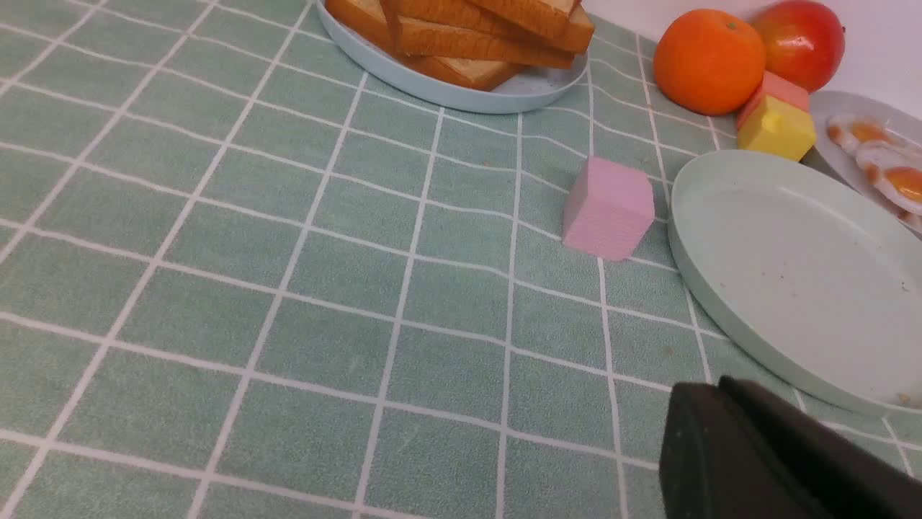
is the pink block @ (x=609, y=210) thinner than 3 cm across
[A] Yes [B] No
[B] No
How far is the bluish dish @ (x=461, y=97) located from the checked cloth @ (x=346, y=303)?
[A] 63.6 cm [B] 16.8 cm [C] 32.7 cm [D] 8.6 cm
[B] 16.8 cm
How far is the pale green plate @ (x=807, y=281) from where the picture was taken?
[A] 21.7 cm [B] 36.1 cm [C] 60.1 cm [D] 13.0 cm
[B] 36.1 cm
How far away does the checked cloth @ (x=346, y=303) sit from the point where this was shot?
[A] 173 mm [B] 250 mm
[B] 250 mm
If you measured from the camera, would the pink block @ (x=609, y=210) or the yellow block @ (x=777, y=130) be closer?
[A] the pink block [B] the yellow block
[A] the pink block
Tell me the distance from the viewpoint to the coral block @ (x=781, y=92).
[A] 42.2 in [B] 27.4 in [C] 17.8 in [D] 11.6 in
[C] 17.8 in
